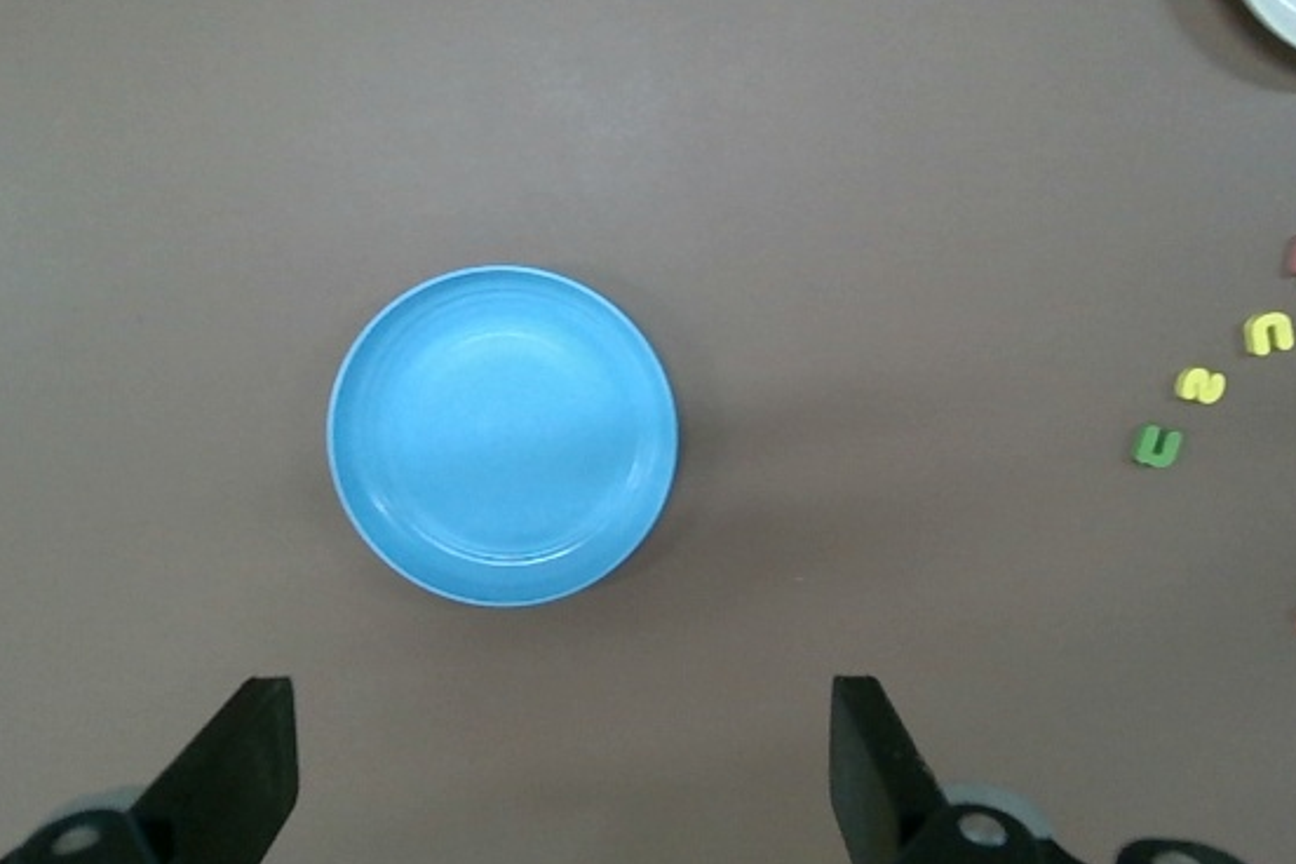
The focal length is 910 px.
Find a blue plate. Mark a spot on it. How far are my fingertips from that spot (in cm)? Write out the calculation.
Where the fingertips would meet: pixel (565, 697), depth ≈ 16.4 cm
Blue plate: pixel (503, 414), depth ≈ 53.2 cm
Ahead = object depth − fingertip depth = 53.2 − 16.4 = 36.8 cm
Right of the fingertips ≈ -5.9 cm
Down from the fingertips ≈ -2.7 cm
Distance = √(ahead² + right² + down²) = √(36.8² + (-5.9)² + (-2.7)²) = 37.4 cm
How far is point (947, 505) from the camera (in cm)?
55.1
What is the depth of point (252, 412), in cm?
53.4
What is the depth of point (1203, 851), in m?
0.097
